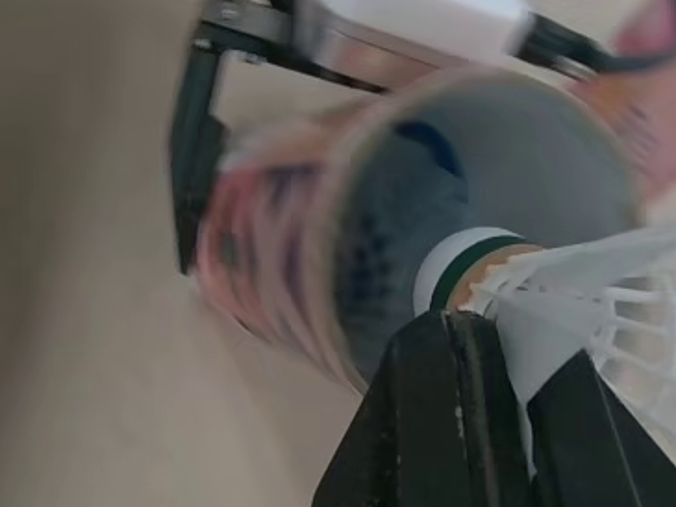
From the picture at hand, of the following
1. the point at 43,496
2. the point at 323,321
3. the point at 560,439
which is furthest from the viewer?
the point at 43,496

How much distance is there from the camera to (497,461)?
0.06 m

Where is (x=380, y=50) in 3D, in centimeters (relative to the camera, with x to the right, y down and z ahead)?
(0.9, -4.3, 15.6)

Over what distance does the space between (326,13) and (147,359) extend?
0.12 meters

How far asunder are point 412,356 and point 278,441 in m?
0.17

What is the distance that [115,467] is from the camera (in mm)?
206

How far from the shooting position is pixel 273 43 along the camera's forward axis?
7.88 inches

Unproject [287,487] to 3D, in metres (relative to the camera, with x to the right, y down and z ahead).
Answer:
(-0.015, 0.072, 0.224)

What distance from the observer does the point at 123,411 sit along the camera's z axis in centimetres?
21.6

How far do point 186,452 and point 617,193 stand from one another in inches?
5.66

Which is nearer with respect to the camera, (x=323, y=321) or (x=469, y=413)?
(x=469, y=413)

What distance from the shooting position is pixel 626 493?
59 millimetres

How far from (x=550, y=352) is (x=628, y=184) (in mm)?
84

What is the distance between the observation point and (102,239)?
0.24 meters

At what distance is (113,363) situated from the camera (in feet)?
0.73

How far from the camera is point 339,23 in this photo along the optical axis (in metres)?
0.15

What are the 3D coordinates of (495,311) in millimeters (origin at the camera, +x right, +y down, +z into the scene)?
(19, 7, 88)

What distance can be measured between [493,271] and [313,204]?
37mm

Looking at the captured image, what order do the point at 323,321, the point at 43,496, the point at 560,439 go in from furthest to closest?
the point at 43,496 → the point at 323,321 → the point at 560,439

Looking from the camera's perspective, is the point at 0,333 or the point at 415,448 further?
the point at 0,333

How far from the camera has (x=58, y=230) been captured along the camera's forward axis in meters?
0.24

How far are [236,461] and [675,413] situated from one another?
147 mm
